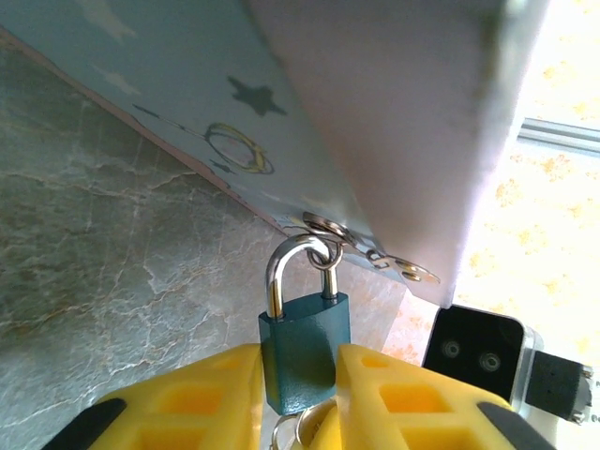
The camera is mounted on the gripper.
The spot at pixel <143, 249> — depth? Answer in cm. It's about 10.0 cm away.
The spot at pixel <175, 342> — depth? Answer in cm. It's about 12.5 cm away.
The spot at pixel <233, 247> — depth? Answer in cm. It's about 13.7 cm away.
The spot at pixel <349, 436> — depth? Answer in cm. It's about 7.7 cm away.
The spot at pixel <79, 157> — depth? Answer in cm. It's about 7.7 cm away.
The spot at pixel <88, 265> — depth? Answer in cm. It's about 8.7 cm away.
